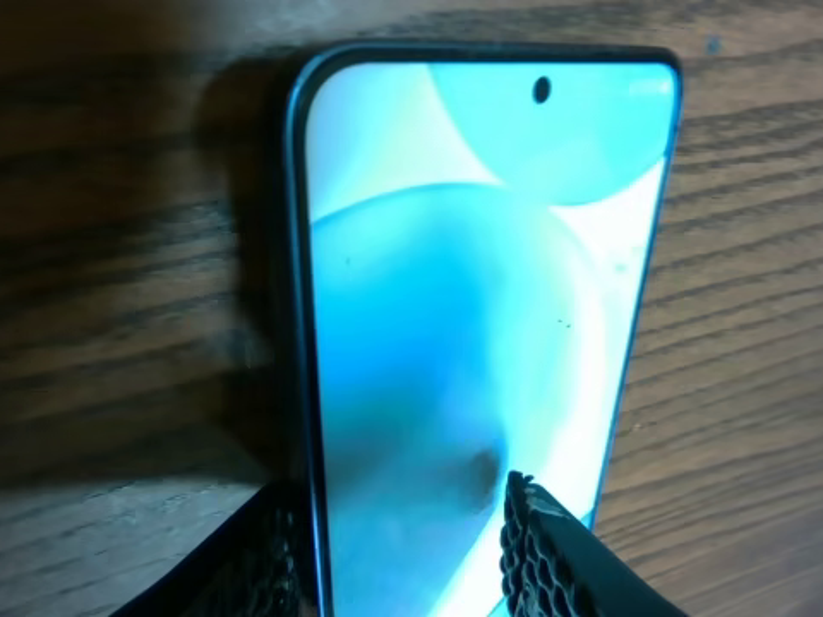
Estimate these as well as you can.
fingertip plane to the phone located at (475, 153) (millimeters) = 9
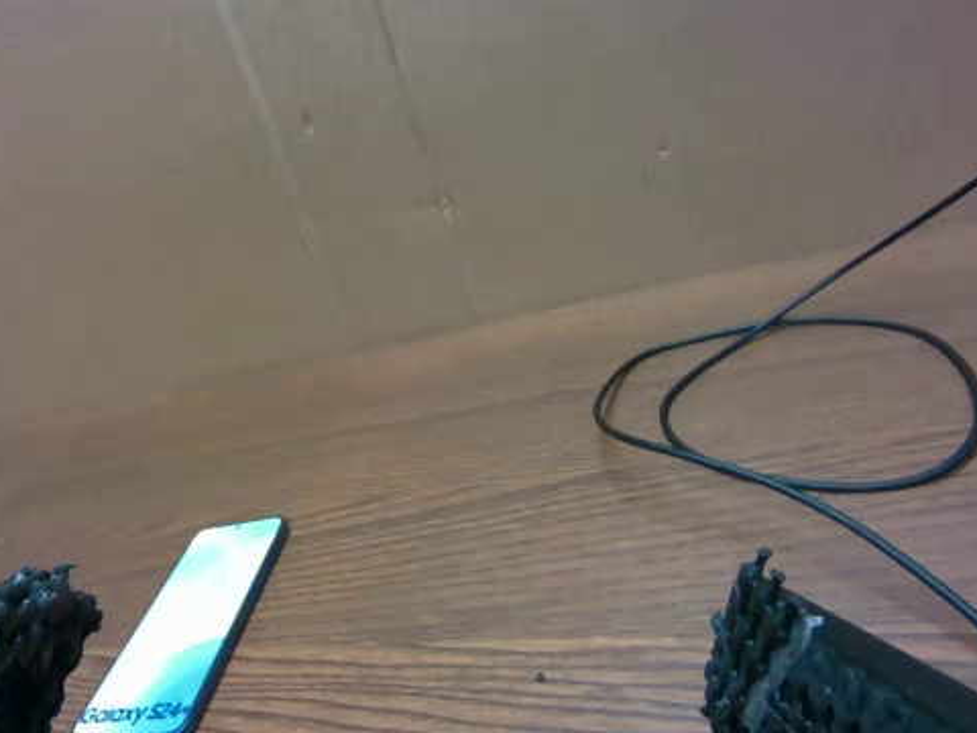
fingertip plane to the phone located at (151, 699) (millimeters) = 167
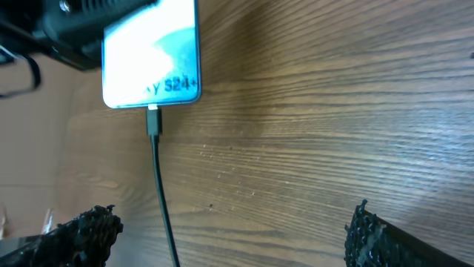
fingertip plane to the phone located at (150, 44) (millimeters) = 116
